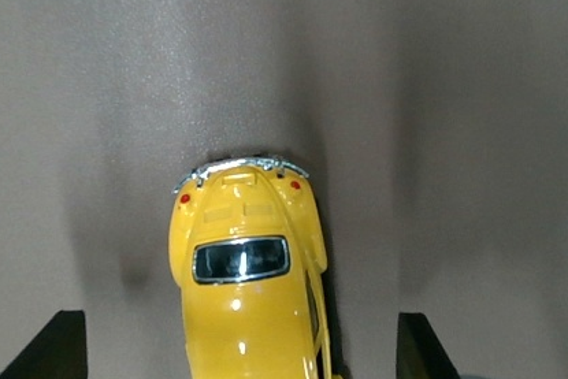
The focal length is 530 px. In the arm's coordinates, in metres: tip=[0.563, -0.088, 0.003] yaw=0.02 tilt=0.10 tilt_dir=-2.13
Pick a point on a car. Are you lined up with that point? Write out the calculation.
Car: at (252, 316)
Spot straight below the gripper: (243, 325)
Error right in the picture ≈ 0.005 m
Error up in the picture ≈ 0.017 m
Picture right, in the arm's axes = (cos(yaw), sin(yaw)) = (cos(0.02), sin(0.02)) = (1.000, 0.020)
Picture up, in the arm's axes = (-sin(yaw), cos(yaw)) = (-0.020, 1.000)
Move = error right · picture right + error up · picture up = 0.005 · (1.000, 0.020) + 0.017 · (-0.020, 1.000) = (0.005, 0.017) m
Goal = tip + move = (0.563, -0.088) + (0.005, 0.017) = (0.568, -0.071) m
Length of the move = √(0.005² + 0.017²) = 0.018 m
Lined up (within 0.02 m)? 0.018 < 0.02, so yes
